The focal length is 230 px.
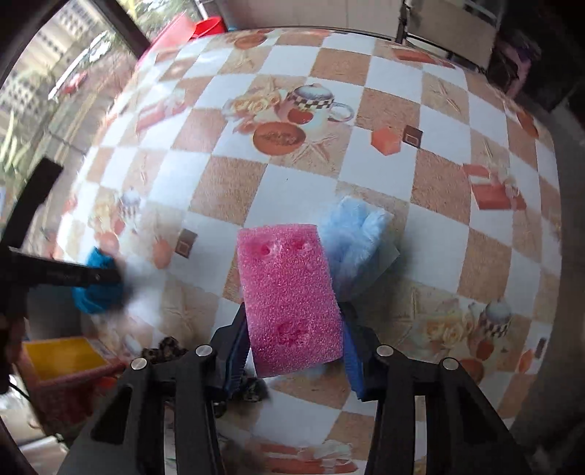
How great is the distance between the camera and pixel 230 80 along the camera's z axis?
0.698 ft

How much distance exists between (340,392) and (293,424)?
5.3cm

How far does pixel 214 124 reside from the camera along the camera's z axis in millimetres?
207

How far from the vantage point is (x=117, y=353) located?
0.19 metres

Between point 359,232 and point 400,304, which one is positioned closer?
point 359,232

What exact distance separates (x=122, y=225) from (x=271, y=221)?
18.5cm

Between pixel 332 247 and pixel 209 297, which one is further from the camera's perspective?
pixel 209 297

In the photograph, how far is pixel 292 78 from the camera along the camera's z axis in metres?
0.20

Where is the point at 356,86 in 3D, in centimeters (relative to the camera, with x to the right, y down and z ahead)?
(6.6, -17.5, 18.9)

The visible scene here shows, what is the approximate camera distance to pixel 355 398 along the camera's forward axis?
15.4cm

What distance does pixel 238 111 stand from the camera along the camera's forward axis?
204 mm

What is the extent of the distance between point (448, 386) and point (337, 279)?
93mm

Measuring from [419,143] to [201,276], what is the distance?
9.35 inches

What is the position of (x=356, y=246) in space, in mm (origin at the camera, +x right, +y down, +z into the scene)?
(37, -2, 134)

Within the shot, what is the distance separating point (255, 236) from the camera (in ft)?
0.36

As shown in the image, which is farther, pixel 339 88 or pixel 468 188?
pixel 339 88

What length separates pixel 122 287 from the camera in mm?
196

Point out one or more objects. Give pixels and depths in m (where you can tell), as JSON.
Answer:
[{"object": "blue cloth", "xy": [98, 288]}, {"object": "pink sponge", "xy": [288, 292], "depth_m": 0.101}, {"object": "fluffy light-blue cloth", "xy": [354, 234], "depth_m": 0.138}]
